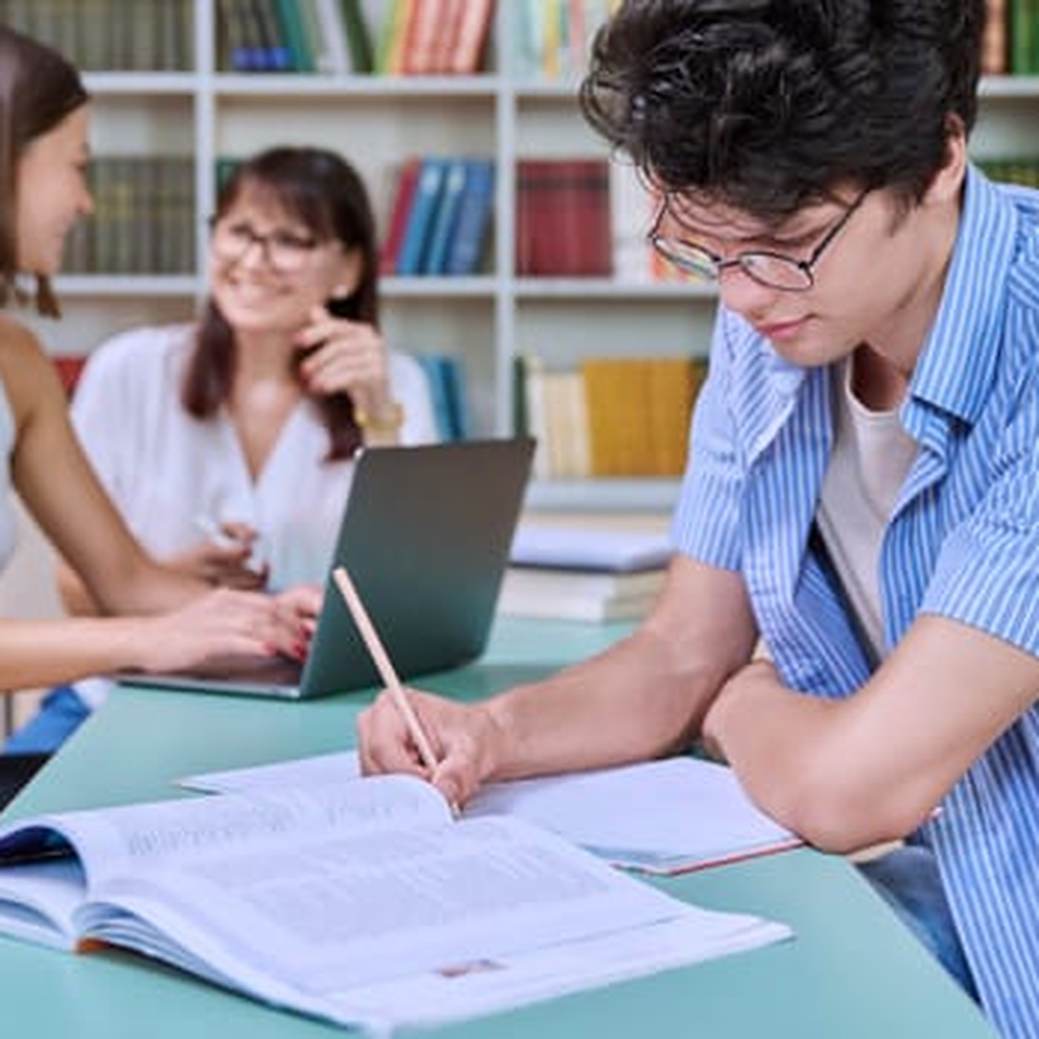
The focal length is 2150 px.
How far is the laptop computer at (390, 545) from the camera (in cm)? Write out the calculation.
Endpoints: (119, 682), (532, 439)
Real size ≈ 43.2 cm
Size in the image = sqrt((532 - 119)^2 + (682 - 439)^2) = 479 px
Distance = focal length * real size / size in the image = 2150 * 43.2 / 479 = 193.9 cm
